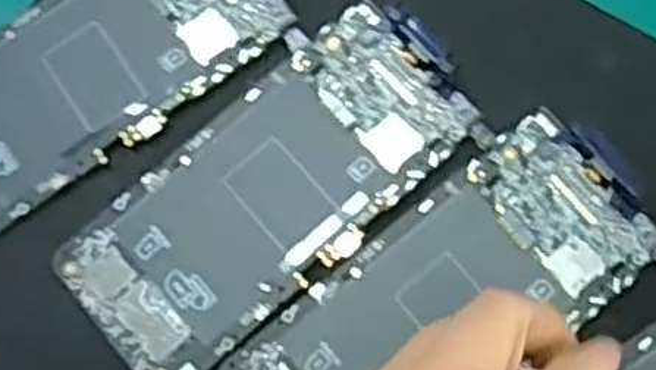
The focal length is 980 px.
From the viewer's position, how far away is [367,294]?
0.367 meters

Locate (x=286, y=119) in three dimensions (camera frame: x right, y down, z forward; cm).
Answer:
(-1.6, -2.6, 38.7)

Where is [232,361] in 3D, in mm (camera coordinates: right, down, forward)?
(-34, 63, 367)

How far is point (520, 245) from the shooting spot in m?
0.362

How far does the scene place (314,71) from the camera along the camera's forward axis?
39.0 cm

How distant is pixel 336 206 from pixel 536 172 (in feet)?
0.252

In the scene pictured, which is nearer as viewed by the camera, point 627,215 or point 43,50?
point 627,215

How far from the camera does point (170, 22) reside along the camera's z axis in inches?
15.81

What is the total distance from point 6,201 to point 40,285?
3.6 centimetres

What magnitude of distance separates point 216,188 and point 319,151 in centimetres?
4.2

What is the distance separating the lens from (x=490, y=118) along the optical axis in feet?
1.230

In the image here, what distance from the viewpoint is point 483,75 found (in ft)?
1.247

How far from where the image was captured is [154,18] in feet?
1.320

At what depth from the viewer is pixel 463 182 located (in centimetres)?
37.1

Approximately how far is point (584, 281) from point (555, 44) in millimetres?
96

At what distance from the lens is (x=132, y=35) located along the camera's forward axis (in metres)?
0.402

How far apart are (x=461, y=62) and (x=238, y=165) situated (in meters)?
0.096

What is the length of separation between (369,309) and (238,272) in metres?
0.051

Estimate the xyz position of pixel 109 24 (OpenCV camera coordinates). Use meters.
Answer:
(-0.088, -0.065, 0.405)
